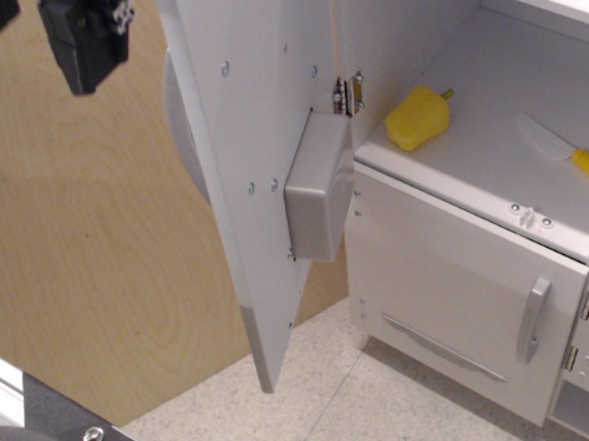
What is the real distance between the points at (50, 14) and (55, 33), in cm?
1.0
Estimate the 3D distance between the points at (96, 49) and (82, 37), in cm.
2.4
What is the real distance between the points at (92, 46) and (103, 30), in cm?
2.3
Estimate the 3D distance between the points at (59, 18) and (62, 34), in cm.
0.9
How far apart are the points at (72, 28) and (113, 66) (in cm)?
4.5
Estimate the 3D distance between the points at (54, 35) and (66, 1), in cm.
1.7
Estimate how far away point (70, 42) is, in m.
0.261
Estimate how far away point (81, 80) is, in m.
0.281
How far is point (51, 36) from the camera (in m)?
0.264
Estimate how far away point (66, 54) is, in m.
0.269
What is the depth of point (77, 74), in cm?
27.8
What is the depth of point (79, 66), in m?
0.272
